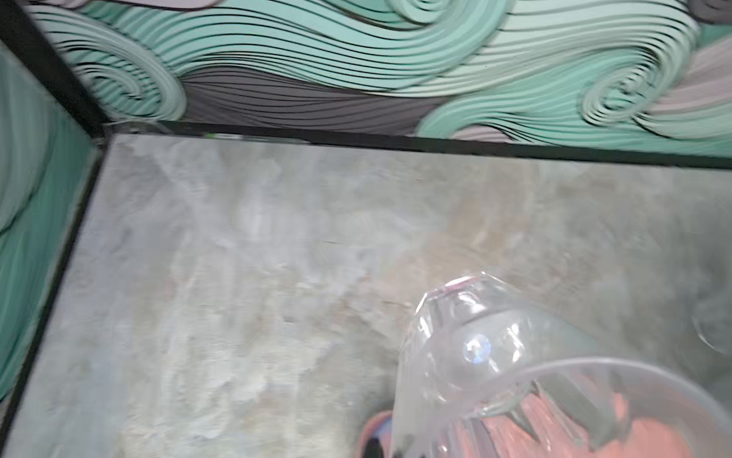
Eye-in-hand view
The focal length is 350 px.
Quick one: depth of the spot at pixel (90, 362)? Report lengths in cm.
about 37.9 cm
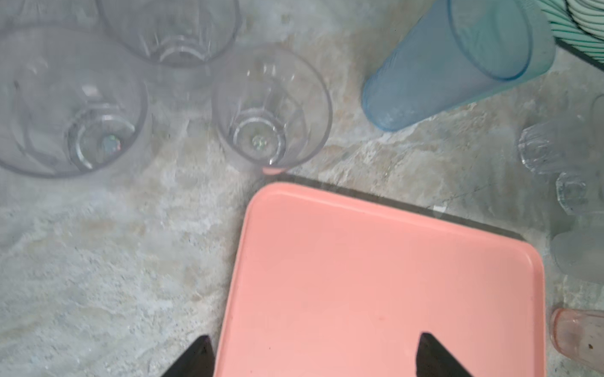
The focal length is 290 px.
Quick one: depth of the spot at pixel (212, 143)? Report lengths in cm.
about 27.0 cm
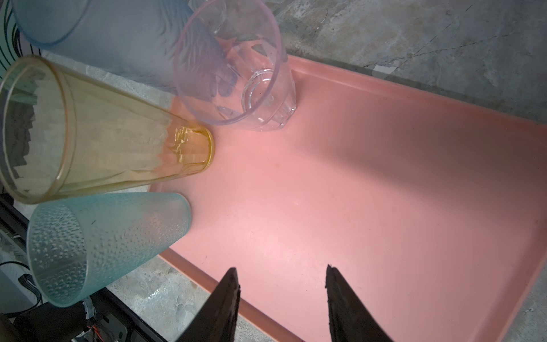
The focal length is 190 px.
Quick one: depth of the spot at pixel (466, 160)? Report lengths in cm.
about 16.7 cm
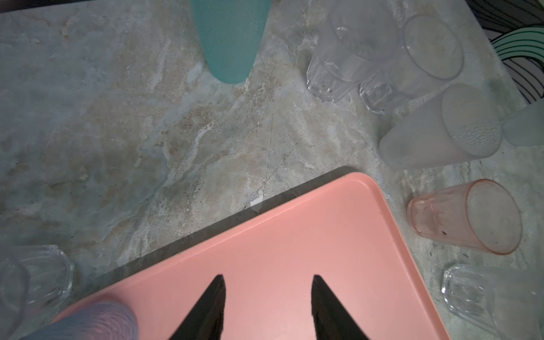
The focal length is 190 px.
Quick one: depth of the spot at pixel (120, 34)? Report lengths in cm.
about 24.4 cm
